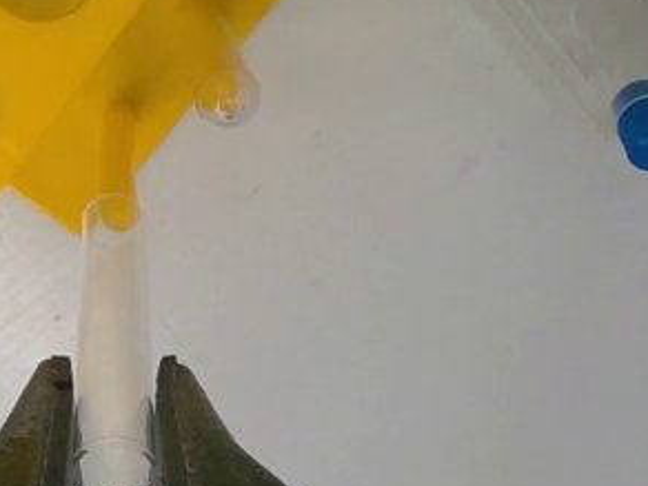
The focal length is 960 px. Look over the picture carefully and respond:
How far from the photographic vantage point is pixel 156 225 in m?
0.279

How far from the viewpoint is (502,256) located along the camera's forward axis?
1.007 ft

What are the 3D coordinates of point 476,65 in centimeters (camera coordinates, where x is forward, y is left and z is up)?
(28.0, -4.0, 4.9)

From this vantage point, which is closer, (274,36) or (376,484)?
(274,36)

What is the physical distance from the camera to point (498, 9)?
27.4 centimetres

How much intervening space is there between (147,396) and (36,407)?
2.5 cm

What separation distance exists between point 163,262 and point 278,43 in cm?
7.3

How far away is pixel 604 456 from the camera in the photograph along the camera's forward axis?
1.137 feet

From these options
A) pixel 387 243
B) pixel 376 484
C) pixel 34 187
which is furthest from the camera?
pixel 376 484

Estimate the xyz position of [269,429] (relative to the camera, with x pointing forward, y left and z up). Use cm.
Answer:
(31.7, 1.9, -6.1)

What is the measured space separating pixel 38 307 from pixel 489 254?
138mm

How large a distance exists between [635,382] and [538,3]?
13.4cm

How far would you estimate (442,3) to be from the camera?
0.888ft

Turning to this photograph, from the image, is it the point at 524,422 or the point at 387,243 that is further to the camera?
the point at 524,422

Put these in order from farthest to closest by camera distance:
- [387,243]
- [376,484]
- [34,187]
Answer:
[376,484] > [387,243] > [34,187]

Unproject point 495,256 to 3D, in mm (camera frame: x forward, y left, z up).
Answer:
(306, -50, -4)

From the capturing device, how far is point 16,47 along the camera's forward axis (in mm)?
165

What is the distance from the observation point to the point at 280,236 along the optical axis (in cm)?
28.9

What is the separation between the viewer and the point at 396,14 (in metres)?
0.269

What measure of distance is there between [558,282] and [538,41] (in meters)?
0.078

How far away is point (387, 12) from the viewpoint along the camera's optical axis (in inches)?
10.55
